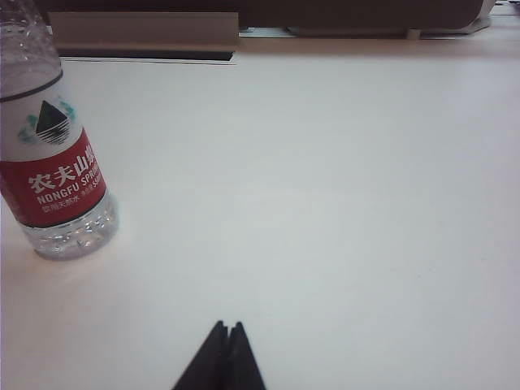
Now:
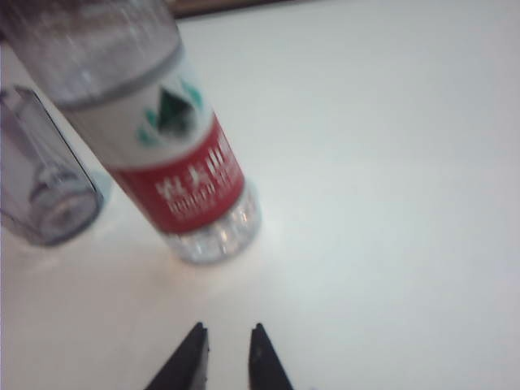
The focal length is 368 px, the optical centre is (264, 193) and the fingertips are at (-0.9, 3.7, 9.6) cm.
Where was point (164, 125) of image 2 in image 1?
[42, 130]
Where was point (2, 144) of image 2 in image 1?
out of view
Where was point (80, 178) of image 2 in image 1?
out of view
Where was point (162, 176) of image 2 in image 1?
[35, 171]
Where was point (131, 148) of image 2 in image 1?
[12, 145]
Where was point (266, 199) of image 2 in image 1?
[124, 209]
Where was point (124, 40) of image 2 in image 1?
[20, 63]
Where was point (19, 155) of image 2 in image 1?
out of view
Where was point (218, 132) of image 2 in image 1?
[86, 143]
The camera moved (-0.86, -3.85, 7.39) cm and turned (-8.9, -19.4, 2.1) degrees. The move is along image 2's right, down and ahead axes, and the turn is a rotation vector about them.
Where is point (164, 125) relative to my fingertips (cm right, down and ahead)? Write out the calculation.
In image 1: (42, 130)
Lens distortion: small
With the camera's turn undone = (42, 130) rotated by (8.9, 19.4, -2.1) degrees = (181, 86)
Shift in y = 86 - 125 = -39 px
Pixels from centre = 86 - 193 = -107 px
Depth = (focal length * move down - pixels from centre * move ahead) / shift = (368 * (-3.85) - (-107) * 7.39) / (-39) = (-1416.8 - (-790.73)) / (-39) = -626.07 / (-39) = 16.1 cm
Right of the camera = (x - centre x) * depth / focal length = (164 - 264) * 16.1 / 368 = -4.4 cm
Down from the camera = (y - centre y) * depth / focal length = (125 - 193) * 16.1 / 368 = -3.0 cm
From the fingertips = (right, down, depth) - fingertips = (-4.4, -3.0, 16.1) - (-0.9, 3.7, 9.6) = (-3.5, -6.7, 6.5) cm
Between the fingers? no
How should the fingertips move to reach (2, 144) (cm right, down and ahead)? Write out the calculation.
In image 1: out of view, so can't triangulate
Depth by eye ≈ 23.4 cm
Right of the camera = (x - centre x) * depth / focal length = (2 - 264) * 23.4 / 368 = -16.7 cm
Down from the camera = (y - centre y) * depth / focal length = (144 - 193) * 23.4 / 368 = -3.1 cm
From the fingertips = (right, down, depth) - fingertips = (-16.7, -3.1, 23.4) - (-0.9, 3.7, 9.6) = (-15.8, -6.8, 13.8) cm
Between the fingers? no
